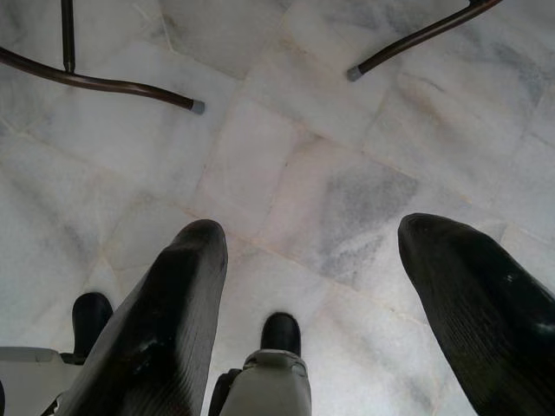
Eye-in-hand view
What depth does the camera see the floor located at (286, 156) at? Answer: Roughly 69.6 centimeters from the viewpoint.
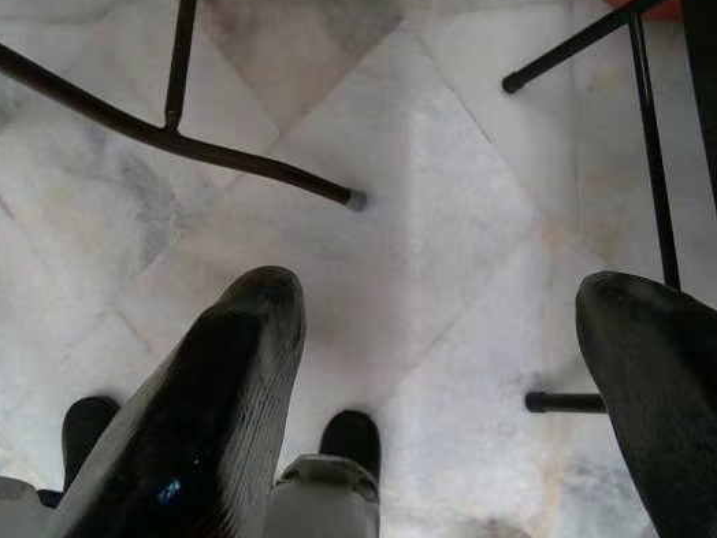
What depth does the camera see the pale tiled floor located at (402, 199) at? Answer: Roughly 69.3 centimeters from the viewpoint.
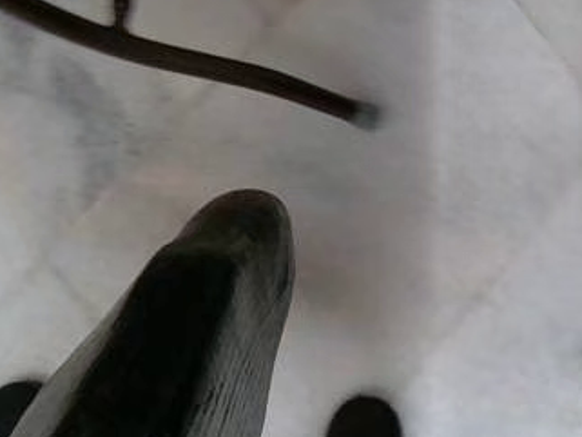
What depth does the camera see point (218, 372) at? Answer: Roughly 6.9 centimeters from the viewpoint.
